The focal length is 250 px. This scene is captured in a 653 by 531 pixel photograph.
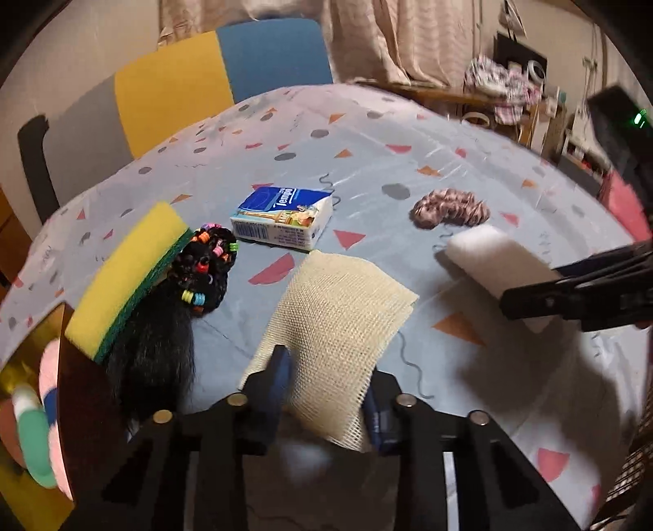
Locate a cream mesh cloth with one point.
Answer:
(339, 323)

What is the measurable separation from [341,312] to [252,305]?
0.076 m

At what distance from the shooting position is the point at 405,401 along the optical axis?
0.075 m

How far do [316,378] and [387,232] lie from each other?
0.144m

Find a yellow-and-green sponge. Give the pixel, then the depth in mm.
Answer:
[127,278], 106 mm

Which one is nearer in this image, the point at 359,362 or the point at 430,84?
the point at 359,362

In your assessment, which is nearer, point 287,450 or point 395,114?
point 287,450

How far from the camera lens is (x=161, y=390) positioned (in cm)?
10.5

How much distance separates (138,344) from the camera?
0.107 metres

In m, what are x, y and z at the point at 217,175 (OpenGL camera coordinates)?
(-0.145, 0.155, -0.306)

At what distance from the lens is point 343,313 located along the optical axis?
0.111 meters

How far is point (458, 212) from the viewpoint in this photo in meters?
0.197

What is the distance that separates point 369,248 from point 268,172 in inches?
7.20

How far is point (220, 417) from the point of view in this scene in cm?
6.5

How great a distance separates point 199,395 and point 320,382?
0.077 meters

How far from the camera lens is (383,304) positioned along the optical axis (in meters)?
0.109

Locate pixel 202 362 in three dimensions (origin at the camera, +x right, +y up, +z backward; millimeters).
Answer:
(-72, -47, -137)

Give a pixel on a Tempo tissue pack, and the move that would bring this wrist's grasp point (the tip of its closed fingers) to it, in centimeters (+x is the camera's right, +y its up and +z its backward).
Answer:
(282,219), offset (-2.9, 8.5, -5.2)

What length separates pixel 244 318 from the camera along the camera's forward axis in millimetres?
157
